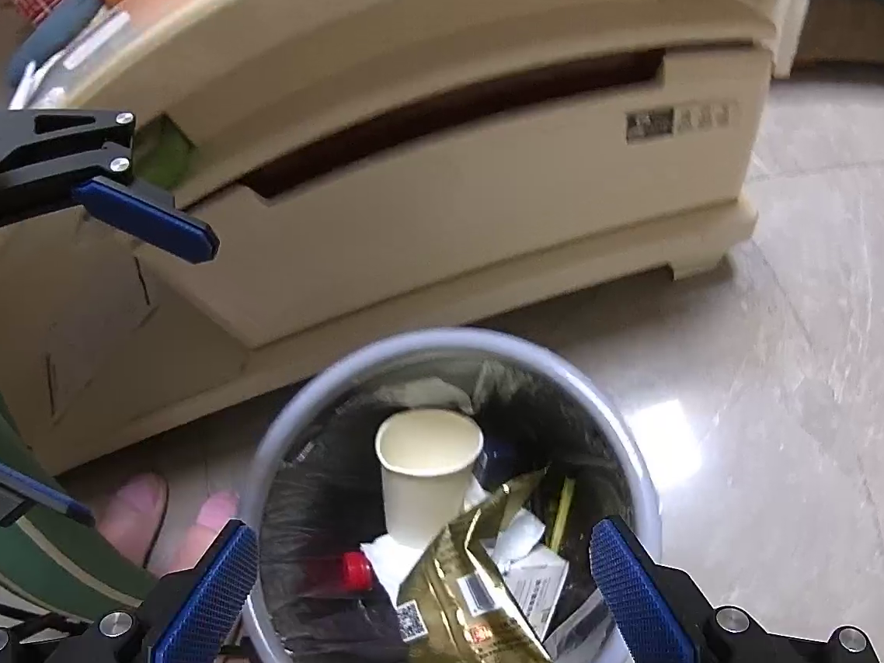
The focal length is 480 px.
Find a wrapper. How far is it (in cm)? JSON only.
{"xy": [472, 632], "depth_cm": 24.1}
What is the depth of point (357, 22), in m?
0.247
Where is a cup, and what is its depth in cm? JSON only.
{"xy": [426, 477], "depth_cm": 30.0}
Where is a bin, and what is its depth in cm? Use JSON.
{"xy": [457, 341], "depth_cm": 26.9}
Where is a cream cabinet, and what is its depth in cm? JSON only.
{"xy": [457, 166], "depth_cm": 33.0}
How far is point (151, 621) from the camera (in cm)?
7.1
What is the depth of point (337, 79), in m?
0.282
